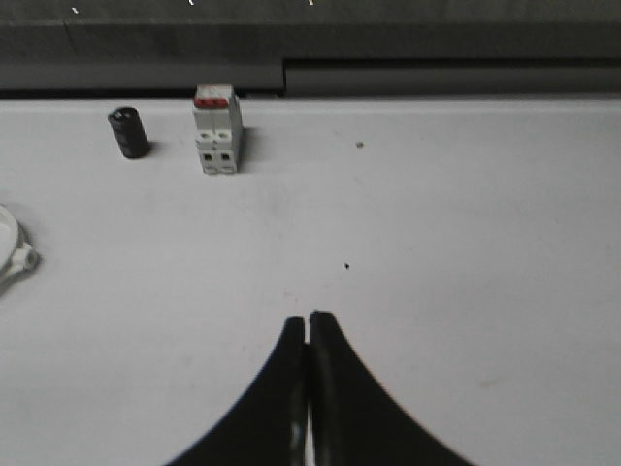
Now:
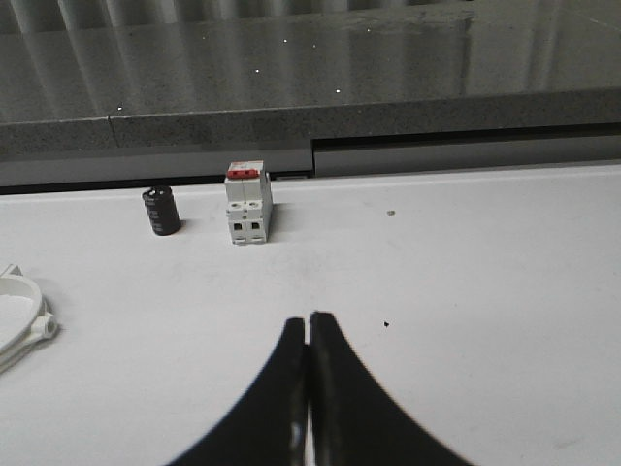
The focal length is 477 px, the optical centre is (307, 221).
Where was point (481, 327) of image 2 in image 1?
[430, 269]
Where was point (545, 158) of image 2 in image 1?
[514, 87]
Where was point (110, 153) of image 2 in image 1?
[67, 62]
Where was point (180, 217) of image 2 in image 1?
[149, 139]
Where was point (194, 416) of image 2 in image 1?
[174, 348]
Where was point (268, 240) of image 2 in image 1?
[238, 170]
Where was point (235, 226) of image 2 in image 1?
[205, 157]
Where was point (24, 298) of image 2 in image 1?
[1, 225]
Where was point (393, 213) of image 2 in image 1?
[361, 145]
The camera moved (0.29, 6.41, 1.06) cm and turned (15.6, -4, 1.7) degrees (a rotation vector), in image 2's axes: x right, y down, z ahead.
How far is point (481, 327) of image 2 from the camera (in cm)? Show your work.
Match in image 1: (430, 269)
Lens distortion: small
Without the rotation = (430, 269) rotated by (-15.6, 4, -1.7) degrees = (480, 405)
Shift in y = 405 - 327 = 78 px
Pixels from centre = 405 - 221 = 184 px
Depth = (focal length * move down - pixels from centre * move ahead) / shift = (477 * 6.41 - 184 * 1.06) / 78 = (3057.57 - 195.04) / 78 = 2862.53 / 78 = 36.7 cm
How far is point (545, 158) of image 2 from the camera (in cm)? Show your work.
Match in image 1: (514, 87)
Lens distortion: small
Without the rotation = (514, 87) rotated by (-15.6, 4, -1.7) degrees = (544, 212)
Shift in y = 212 - 158 = 54 px
Pixels from centre = 212 - 221 = -9 px
Depth = (focal length * move down - pixels from centre * move ahead) / shift = (477 * 6.41 - (-9) * 1.06) / 54 = (3057.57 - (-9.54)) / 54 = 3067.11 / 54 = 56.8 cm
